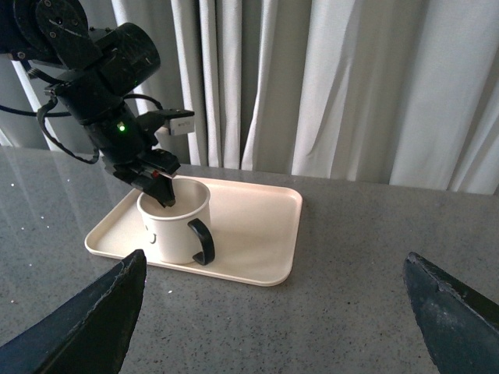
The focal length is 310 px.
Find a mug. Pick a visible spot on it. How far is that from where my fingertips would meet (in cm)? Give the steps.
Where the fingertips would meet: at (274, 260), depth ~ 10.0 cm
Mug: at (177, 229), depth ~ 39.1 cm
Forward = object depth - fingertip depth = 39.1 - 10.0 = 29.1 cm
Right of the fingertips ~ -9.9 cm
Down from the fingertips ~ 2.6 cm
Straight-line distance = sqrt(forward**2 + right**2 + down**2) = sqrt(29.1**2 + (-9.9)**2 + 2.6**2) = 30.8 cm
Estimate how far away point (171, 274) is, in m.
0.42
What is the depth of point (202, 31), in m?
0.51
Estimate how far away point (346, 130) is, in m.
0.56
